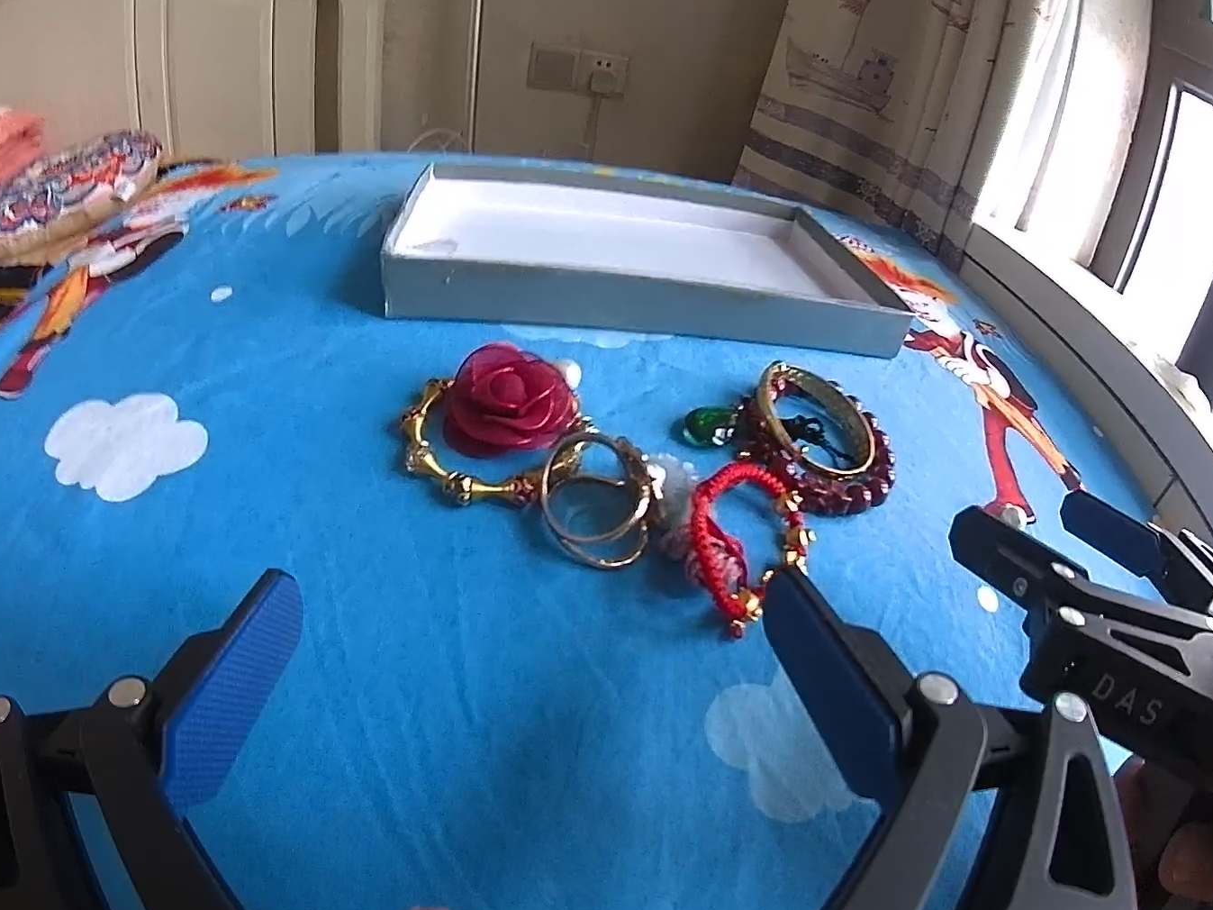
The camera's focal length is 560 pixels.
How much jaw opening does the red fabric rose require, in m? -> 0.046m
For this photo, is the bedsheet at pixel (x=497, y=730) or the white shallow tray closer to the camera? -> The bedsheet
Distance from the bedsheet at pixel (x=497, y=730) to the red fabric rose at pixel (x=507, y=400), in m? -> 0.108m
